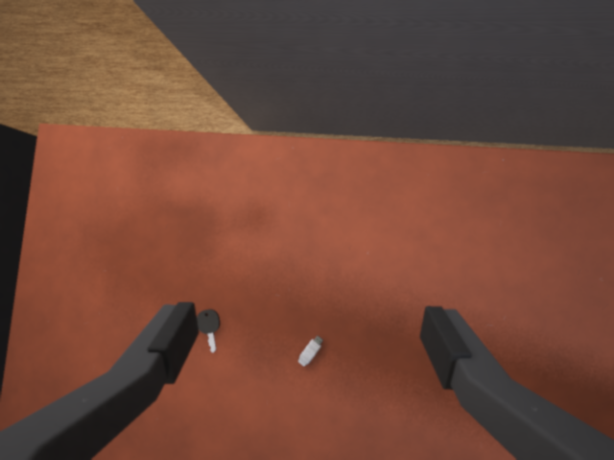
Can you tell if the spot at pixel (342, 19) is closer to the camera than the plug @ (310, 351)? nope
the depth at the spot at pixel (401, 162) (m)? 0.331 m
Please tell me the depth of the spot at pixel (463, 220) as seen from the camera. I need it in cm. 31.7 cm
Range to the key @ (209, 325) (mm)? 352 mm
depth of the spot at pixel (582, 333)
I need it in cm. 29.5 cm
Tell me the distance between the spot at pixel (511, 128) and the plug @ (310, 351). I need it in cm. 94.2 cm
